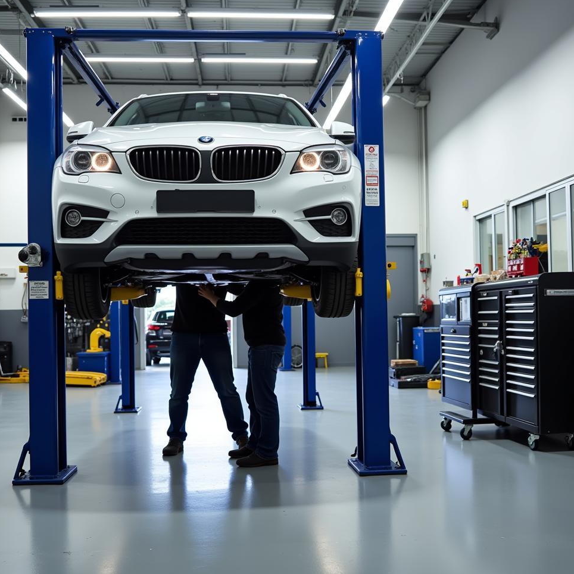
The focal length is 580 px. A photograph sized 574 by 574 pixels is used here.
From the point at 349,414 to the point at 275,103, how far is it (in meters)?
3.30

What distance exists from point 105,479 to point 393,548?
1.84m

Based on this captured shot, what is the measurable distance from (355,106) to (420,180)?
8910mm

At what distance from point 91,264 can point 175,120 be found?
3.79 ft

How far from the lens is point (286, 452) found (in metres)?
4.08

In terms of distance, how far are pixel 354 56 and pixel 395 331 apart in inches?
353

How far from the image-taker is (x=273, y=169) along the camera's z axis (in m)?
2.76

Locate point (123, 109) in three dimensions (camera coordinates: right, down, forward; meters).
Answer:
(-1.04, -1.13, 3.69)

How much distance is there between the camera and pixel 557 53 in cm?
692

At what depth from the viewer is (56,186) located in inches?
109

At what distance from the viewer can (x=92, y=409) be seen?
6.26 m

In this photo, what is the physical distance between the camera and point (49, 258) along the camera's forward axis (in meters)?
3.29

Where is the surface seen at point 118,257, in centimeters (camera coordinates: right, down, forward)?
(-79, -14, 271)

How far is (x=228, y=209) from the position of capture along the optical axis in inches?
106

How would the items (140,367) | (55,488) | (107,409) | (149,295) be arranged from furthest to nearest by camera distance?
(140,367)
(107,409)
(149,295)
(55,488)

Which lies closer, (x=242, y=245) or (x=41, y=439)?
(x=242, y=245)

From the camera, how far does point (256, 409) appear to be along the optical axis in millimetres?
3819

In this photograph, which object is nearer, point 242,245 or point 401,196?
point 242,245

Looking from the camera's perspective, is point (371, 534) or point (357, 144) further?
point (357, 144)

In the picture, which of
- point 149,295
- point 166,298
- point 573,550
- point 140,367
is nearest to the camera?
point 573,550

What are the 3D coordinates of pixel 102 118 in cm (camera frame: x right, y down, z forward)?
(-376, -342, 1184)

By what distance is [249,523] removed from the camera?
2.62 m

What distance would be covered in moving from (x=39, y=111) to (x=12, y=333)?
30.1ft
